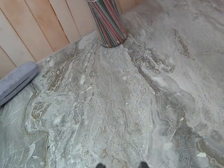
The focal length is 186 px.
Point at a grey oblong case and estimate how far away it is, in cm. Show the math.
Position in the image: (9, 85)
Edges: (4, 77), (17, 93)
Apparent size = sqrt((17 - 4)**2 + (93 - 77)**2) = 21 px
Actual size ~ 5.4 cm
Depth = focal length * actual size / apparent size = 186 * 5.4 / 21 = 47.8 cm
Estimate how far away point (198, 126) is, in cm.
30.8
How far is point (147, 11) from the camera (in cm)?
63.9
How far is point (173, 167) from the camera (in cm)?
27.4
